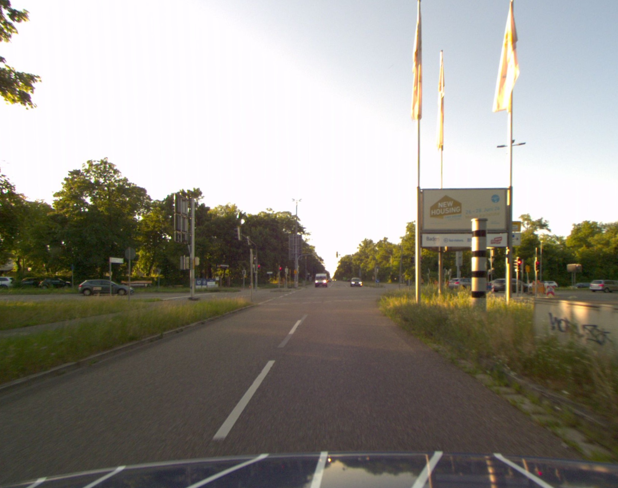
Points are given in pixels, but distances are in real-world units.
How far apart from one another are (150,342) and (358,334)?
5465mm

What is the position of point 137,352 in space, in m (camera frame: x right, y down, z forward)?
(-4.06, 2.61, 8.02)

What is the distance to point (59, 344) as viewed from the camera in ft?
22.7

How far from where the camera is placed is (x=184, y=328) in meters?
10.8

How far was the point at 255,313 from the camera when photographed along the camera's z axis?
15.9 metres

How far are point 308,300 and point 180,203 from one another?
36.9ft

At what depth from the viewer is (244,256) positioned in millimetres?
64353

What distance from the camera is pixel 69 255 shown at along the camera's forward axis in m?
52.4

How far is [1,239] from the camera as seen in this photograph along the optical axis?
49.9ft

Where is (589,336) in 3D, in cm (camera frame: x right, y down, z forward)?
(361, 117, 403)

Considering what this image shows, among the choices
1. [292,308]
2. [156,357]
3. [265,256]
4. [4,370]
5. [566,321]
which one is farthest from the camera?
[265,256]

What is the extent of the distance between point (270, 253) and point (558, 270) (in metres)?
65.4

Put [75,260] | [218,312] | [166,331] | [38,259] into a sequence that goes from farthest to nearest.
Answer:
1. [38,259]
2. [75,260]
3. [218,312]
4. [166,331]

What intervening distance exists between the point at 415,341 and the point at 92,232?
47834 mm

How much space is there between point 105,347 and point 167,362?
162 centimetres

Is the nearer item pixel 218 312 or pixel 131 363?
pixel 131 363

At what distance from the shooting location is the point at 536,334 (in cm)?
511

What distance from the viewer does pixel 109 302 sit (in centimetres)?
1694

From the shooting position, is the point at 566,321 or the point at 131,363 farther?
the point at 131,363

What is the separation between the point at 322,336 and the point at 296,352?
82.8 inches

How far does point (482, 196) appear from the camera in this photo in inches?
469

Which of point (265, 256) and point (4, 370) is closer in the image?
point (4, 370)

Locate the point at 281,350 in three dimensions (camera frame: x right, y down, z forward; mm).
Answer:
(-605, 2471, 7600)
